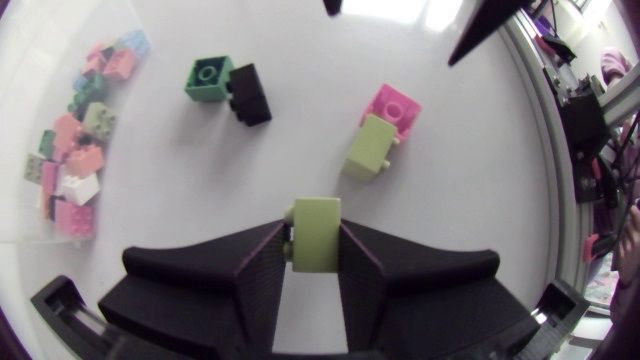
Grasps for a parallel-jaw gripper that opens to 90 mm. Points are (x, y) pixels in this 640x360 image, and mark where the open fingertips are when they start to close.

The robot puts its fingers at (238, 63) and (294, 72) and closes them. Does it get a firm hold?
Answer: No

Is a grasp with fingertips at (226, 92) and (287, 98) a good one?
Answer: Yes

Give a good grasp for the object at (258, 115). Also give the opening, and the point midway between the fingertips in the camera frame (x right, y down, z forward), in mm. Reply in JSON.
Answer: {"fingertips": [[214, 123], [292, 97]], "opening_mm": 61, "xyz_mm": [-42, -38, 156]}

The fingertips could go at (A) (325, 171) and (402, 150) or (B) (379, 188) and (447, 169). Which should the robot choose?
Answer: A

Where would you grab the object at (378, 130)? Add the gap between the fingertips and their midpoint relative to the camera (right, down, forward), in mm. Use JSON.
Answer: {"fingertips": [[336, 140], [397, 173]], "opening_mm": 46, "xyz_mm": [37, -4, 144]}

